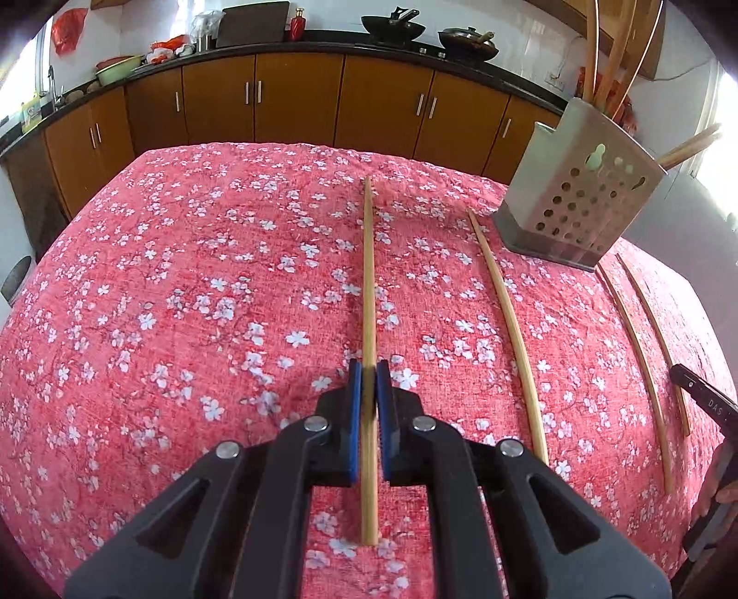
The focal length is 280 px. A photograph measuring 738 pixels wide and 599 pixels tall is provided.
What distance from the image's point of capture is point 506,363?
148mm

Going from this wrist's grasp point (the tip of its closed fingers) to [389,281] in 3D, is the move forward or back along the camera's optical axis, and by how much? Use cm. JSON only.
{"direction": "forward", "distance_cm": 4.3}

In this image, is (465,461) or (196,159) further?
(196,159)

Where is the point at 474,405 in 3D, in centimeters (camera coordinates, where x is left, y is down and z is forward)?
(-5.4, 5.3, 13.0)

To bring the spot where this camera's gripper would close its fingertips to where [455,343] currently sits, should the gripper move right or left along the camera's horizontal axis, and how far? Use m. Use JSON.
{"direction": "right", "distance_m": 0.049}

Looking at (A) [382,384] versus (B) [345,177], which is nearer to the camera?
(A) [382,384]

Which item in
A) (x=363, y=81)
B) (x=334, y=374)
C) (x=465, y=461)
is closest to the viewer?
(x=465, y=461)

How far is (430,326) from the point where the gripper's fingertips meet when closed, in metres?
0.048

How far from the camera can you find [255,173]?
234mm

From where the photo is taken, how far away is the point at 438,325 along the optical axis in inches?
6.19

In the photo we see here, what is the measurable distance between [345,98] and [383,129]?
233mm

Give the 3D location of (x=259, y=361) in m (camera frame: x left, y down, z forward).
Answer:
(0.052, 0.029, 0.127)

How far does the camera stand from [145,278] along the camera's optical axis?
0.465 ft

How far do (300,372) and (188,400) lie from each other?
0.186 feet

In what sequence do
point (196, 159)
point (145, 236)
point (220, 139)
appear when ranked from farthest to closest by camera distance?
1. point (220, 139)
2. point (196, 159)
3. point (145, 236)

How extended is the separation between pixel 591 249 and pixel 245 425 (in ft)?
1.023

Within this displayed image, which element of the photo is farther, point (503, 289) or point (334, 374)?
point (503, 289)

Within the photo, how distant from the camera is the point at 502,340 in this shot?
15.8cm

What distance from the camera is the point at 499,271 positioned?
189 millimetres

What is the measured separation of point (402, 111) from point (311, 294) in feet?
4.058

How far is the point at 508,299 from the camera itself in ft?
0.567

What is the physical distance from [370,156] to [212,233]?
7.74 inches

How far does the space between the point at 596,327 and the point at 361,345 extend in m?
0.200

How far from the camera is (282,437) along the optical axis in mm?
70

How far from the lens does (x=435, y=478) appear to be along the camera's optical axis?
57mm

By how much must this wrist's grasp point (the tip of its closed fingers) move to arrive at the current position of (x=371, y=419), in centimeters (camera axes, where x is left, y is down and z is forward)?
(-0.2, 1.7, -1.5)

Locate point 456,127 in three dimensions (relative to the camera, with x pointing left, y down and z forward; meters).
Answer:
(-0.412, -0.809, 1.100)
